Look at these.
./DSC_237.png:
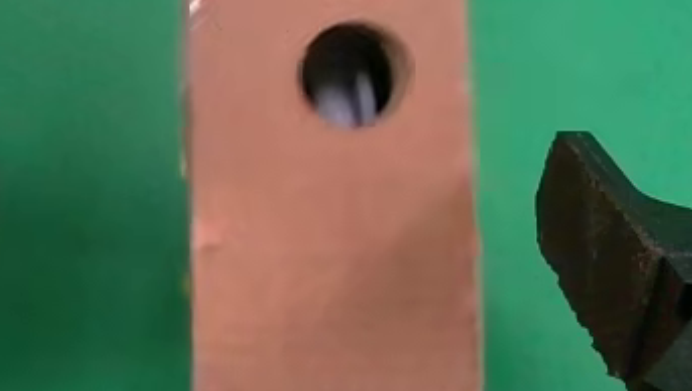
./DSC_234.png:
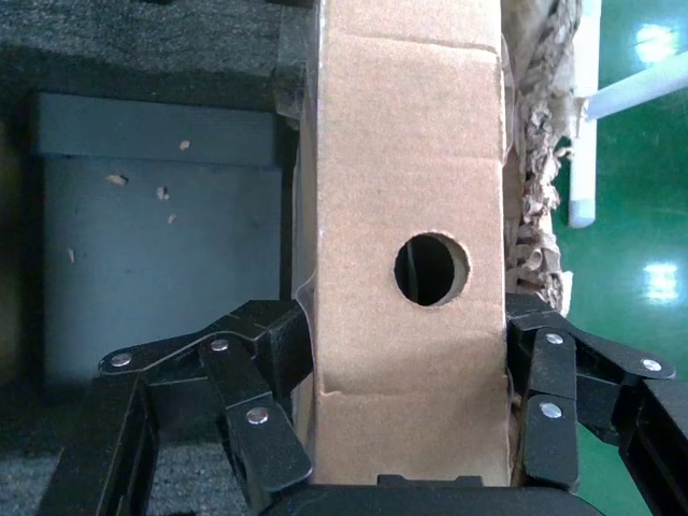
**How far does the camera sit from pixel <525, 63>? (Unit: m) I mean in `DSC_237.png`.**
about 0.410m

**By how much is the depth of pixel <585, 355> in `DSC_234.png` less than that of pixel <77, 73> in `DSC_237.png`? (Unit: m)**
0.269m

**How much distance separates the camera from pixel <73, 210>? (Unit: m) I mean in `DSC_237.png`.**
about 0.384m

